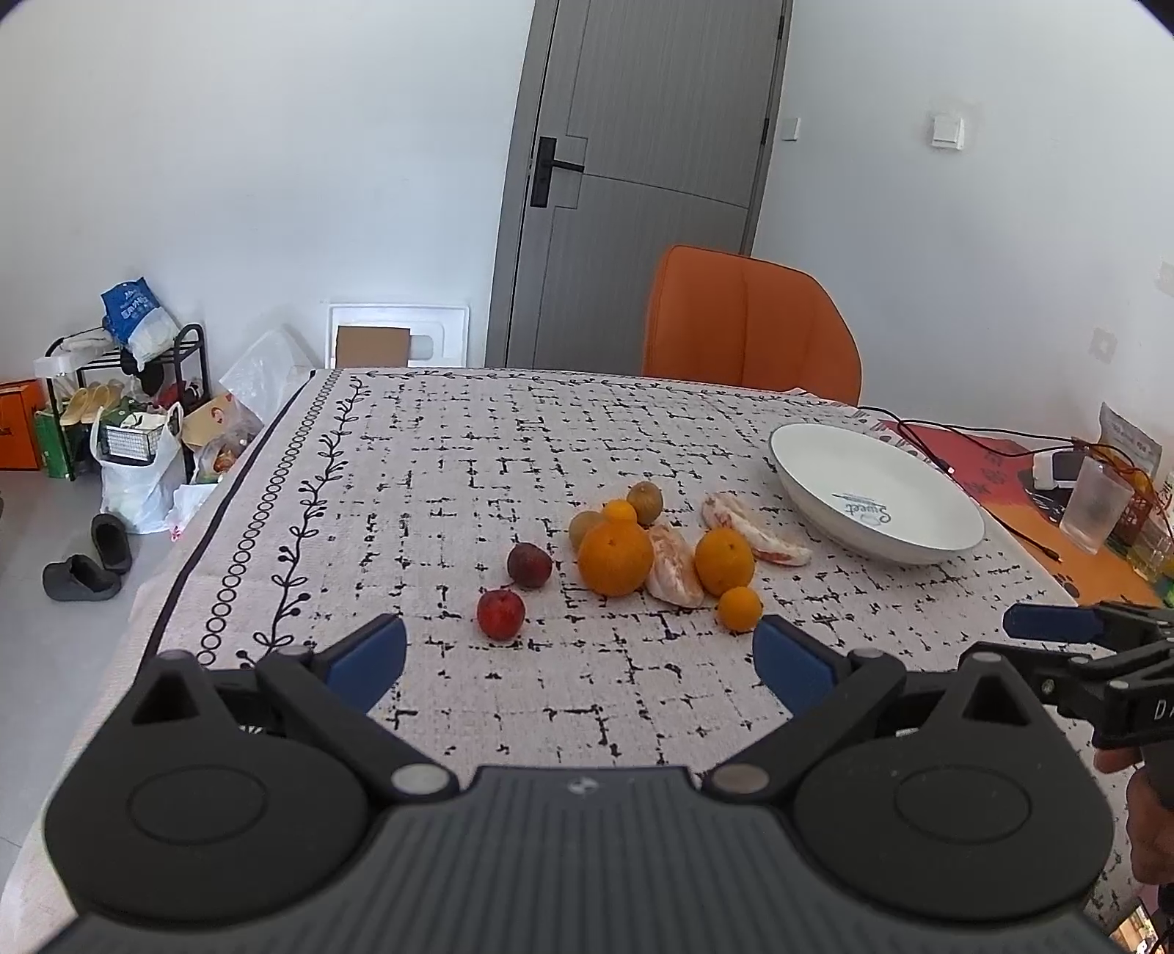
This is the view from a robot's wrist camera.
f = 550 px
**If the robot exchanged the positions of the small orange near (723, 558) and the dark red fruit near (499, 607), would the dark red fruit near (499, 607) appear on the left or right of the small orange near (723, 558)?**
right

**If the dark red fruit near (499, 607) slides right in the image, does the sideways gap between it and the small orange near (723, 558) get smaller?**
yes

